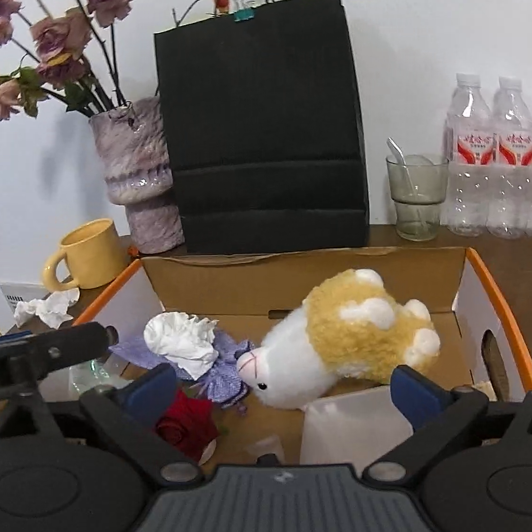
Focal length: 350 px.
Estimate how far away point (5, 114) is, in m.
0.34
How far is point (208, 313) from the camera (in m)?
0.38
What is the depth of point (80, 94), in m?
0.41
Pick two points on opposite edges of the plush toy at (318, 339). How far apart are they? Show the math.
True span ≈ 13.8 cm
Edge pixels: (237, 363), (427, 309)
Span in the image = √((427 − 237)² + (363 − 309)²) = 198 px
